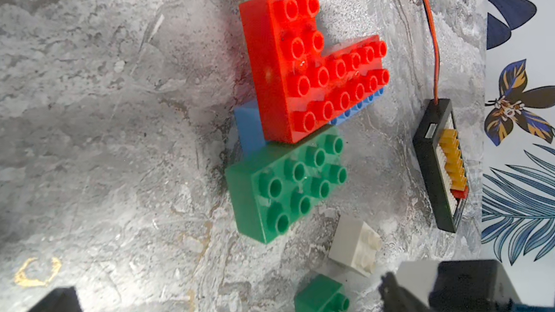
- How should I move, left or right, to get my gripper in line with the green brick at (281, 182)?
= right
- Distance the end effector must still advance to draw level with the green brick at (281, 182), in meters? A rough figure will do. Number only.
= 0.05
